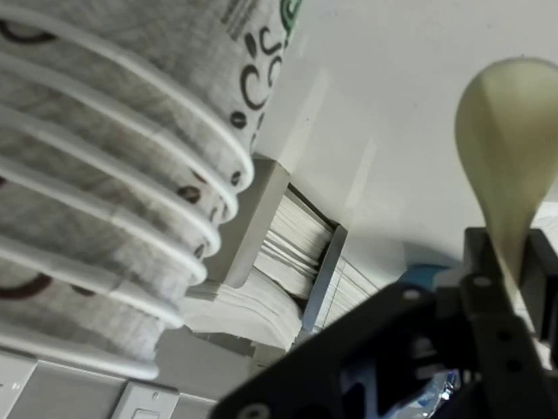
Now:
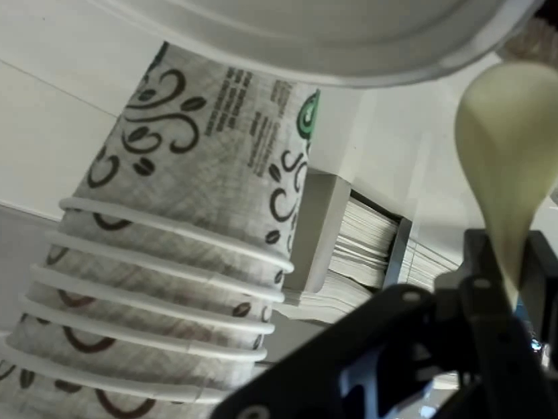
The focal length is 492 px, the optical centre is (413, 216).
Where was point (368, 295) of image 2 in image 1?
[294, 303]
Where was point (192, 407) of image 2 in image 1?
[103, 305]
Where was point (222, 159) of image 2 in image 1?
[191, 1]
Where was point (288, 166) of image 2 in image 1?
[265, 46]
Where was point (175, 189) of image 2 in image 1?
[124, 14]
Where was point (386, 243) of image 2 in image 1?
[318, 250]
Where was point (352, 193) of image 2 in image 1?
[289, 186]
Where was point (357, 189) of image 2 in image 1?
[295, 183]
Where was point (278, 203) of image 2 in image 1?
[249, 84]
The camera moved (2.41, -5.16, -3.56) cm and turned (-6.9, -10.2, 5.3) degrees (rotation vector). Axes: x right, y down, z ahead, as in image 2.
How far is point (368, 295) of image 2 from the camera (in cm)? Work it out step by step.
In image 1: (294, 303)
Lens distortion: small
Corrected for the turn = (294, 303) rotated by (6.9, 10.2, -5.3) degrees = (390, 248)
Parallax in y = 248 - 295 = -47 px
Pixels from centre = 248 - 216 = 32 px
Depth = (focal length * move down - pixels from centre * move ahead) / parallax = (492 * (-5.16) - 32 * (-3.56)) / (-47) = (-2538.72 - (-113.92)) / (-47) = -2424.8 / (-47) = 51.6 cm
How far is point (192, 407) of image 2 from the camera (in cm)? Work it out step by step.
In image 1: (103, 305)
Lens distortion: small
Corrected for the turn = (103, 305) rotated by (6.9, 10.2, -5.3) degrees = (224, 261)
Parallax in y = 261 - 407 = -146 px
Pixels from centre = 261 - 216 = 45 px
Depth = (focal length * move down - pixels from centre * move ahead) / parallax = (492 * (-5.16) - 45 * (-3.56)) / (-146) = (-2538.72 - (-160.2)) / (-146) = -2378.52 / (-146) = 16.3 cm
